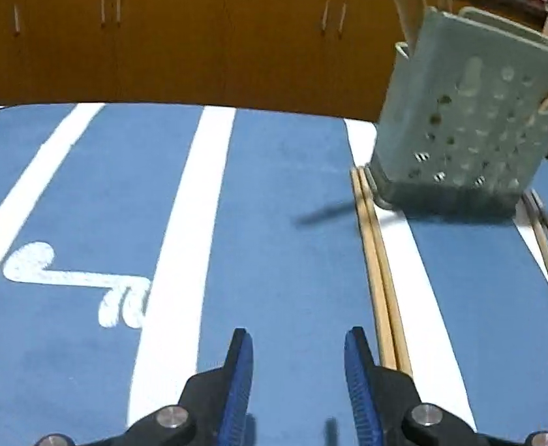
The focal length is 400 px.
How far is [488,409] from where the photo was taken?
16.6 cm

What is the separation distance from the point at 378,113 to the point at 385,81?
0.140 m

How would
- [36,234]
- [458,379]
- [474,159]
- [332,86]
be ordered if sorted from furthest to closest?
1. [332,86]
2. [474,159]
3. [36,234]
4. [458,379]

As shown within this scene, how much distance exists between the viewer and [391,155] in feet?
0.864

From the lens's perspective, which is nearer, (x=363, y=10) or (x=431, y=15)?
(x=431, y=15)

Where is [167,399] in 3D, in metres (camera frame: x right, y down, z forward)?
(-0.048, 0.077, 0.161)

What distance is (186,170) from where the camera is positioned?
29.0 centimetres

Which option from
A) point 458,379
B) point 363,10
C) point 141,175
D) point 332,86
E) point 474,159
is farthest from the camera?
point 332,86

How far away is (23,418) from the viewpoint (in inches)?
5.52

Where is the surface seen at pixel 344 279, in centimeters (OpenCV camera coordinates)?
(4.0, 3.3, 22.7)

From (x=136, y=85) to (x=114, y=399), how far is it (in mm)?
1434

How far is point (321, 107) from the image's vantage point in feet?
4.797

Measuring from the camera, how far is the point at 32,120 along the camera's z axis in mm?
335

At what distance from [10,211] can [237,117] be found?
212 mm

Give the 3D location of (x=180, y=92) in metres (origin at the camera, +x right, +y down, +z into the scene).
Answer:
(-0.352, -0.487, 1.415)

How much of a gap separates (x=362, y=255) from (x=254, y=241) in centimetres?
6.7

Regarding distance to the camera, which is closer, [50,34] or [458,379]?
[458,379]

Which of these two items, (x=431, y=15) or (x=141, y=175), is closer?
(x=431, y=15)

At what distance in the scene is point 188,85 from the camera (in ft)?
4.576

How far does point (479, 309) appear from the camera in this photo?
8.53 inches

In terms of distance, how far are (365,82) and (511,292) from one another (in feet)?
4.252

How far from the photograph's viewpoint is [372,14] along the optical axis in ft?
3.961

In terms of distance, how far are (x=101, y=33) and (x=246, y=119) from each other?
1.215 metres
